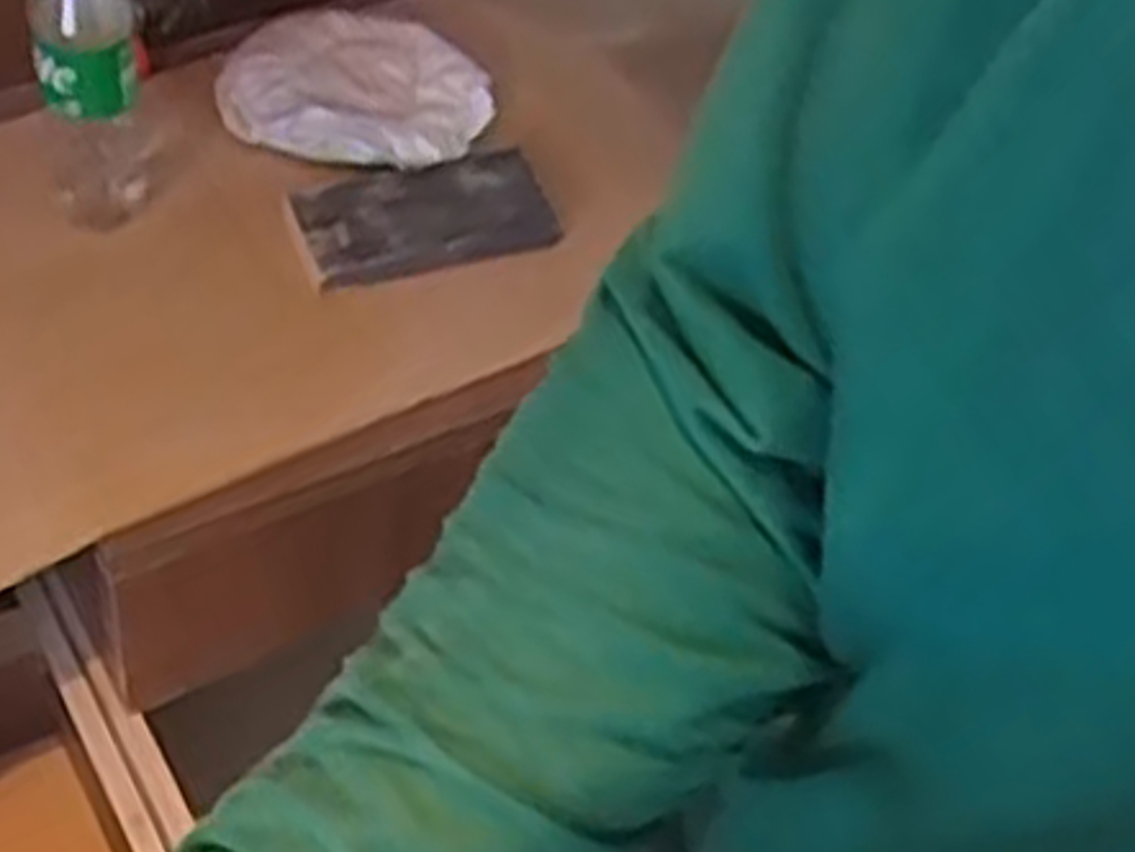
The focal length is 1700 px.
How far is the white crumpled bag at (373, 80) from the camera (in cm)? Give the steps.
Edge pixels: (214, 81), (496, 108)
Actual size ≈ 20.3 cm
Size in pixels = √((496 - 214)² + (108 - 81)²) = 283 px
Depth = focal length × actual size / size in pixels = 1700 × 20.3 / 283 = 121.9 cm
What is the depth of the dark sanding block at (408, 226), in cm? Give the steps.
Edge pixels: (300, 242), (543, 189)
Actual size ≈ 16.9 cm
Size in pixels = √((543 - 300)² + (242 - 189)²) = 249 px
Depth = focal length × actual size / size in pixels = 1700 × 16.9 / 249 = 115.4 cm
